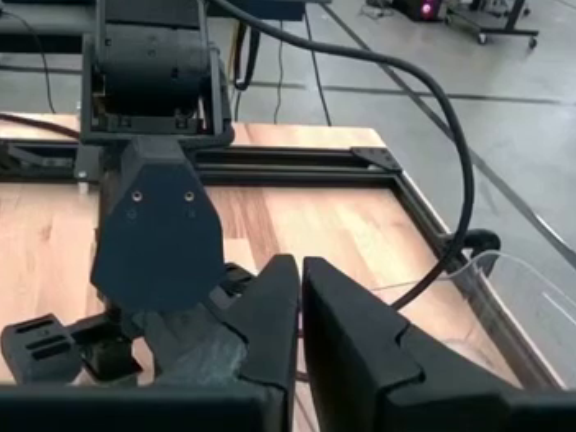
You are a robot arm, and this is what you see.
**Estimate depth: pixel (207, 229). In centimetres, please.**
24.3 cm

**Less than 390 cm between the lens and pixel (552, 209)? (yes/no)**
yes

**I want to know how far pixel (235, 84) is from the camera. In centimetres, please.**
156.9 cm

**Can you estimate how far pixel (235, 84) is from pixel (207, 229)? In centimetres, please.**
138.9 cm

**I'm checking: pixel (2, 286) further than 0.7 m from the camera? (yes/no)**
no

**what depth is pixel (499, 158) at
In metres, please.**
2.966 m

